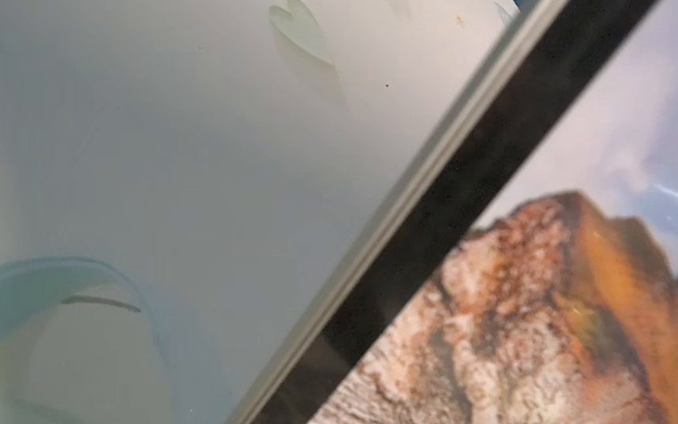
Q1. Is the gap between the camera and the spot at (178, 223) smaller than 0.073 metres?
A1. no

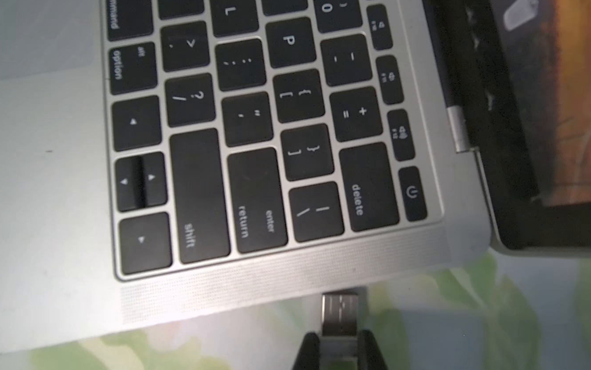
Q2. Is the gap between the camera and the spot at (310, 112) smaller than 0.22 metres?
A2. yes

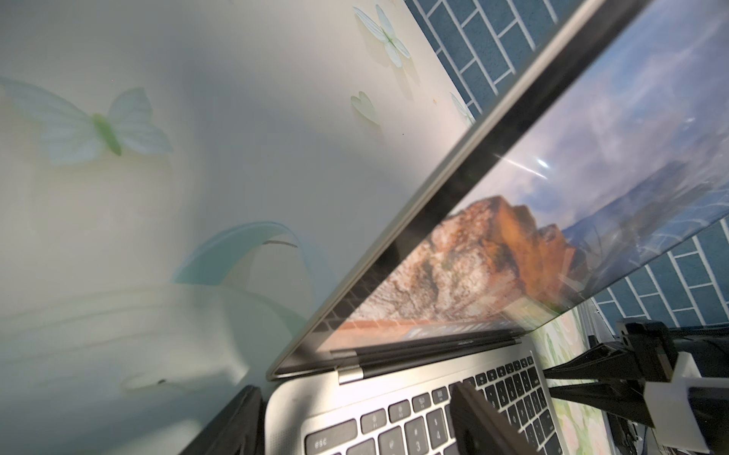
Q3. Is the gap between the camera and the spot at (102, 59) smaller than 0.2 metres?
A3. yes

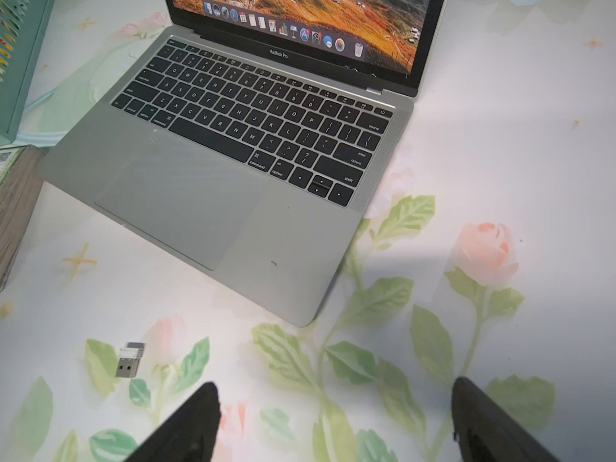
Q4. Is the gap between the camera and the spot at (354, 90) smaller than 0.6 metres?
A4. yes

